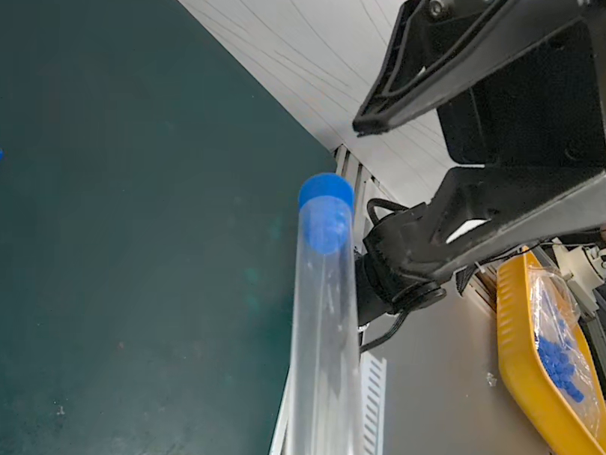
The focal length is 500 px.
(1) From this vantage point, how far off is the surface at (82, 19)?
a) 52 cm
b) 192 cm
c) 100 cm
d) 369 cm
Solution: a) 52 cm
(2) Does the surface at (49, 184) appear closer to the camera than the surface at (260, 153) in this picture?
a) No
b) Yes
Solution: b) Yes
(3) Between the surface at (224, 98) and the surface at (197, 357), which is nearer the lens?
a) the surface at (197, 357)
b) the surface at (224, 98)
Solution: a) the surface at (197, 357)
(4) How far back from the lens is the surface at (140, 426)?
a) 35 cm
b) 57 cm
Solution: a) 35 cm
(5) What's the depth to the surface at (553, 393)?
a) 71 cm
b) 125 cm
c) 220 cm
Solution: a) 71 cm
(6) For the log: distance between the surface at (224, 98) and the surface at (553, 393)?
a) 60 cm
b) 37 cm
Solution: a) 60 cm
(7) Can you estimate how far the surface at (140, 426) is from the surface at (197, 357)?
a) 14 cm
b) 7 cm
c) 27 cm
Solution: b) 7 cm
